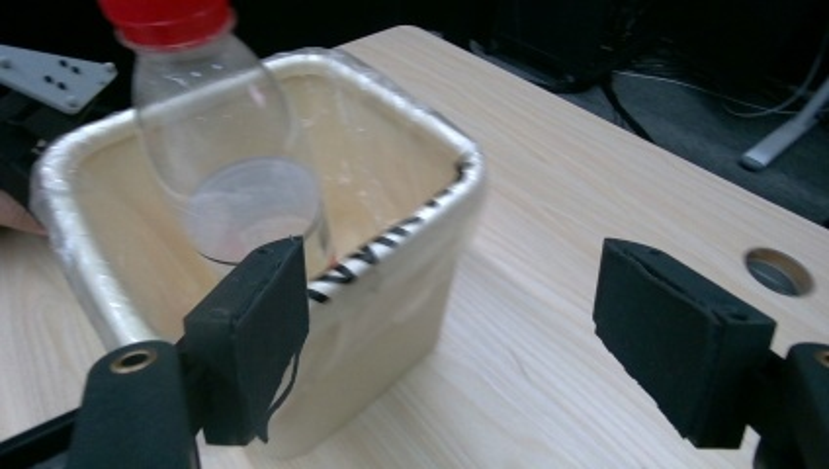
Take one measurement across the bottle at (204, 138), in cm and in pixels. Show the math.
Physical span ≈ 5.3 cm
Edge pixels: (149, 156), (291, 112)
Apparent span = sqrt((291 - 149)^2 + (156 - 112)^2) = 149 px
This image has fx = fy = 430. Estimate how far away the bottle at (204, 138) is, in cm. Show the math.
Distance = focal length * physical span / apparent span = 430 * 5.3 / 149 = 15.3 cm
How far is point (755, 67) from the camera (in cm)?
150.6
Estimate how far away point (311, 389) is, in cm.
18.5
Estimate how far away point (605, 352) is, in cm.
28.9
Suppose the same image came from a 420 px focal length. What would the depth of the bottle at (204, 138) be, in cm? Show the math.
Distance = focal length * physical span / apparent span = 420 * 5.3 / 149 = 14.9 cm
